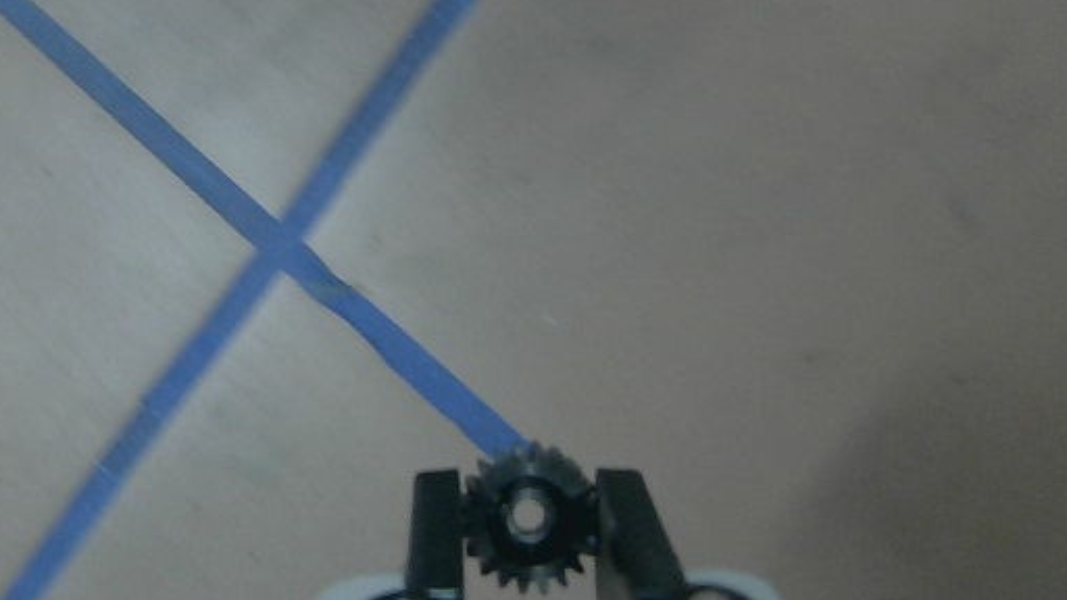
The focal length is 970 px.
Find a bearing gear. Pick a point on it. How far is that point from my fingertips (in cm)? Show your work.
Where the fingertips would meet: at (527, 534), depth ≈ 16.0 cm
Bearing gear: at (528, 509), depth ≈ 14.9 cm
Ahead = object depth - fingertip depth = 14.9 - 16.0 = -1.1 cm
Right of the fingertips ≈ -0.1 cm
Down from the fingertips ≈ -0.8 cm
Distance = sqrt(ahead^2 + right^2 + down^2) = sqrt((-1.1)^2 + (-0.1)^2 + (-0.8)^2) = 1.4 cm
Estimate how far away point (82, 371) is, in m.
0.286
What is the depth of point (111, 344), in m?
0.284
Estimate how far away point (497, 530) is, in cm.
14.0
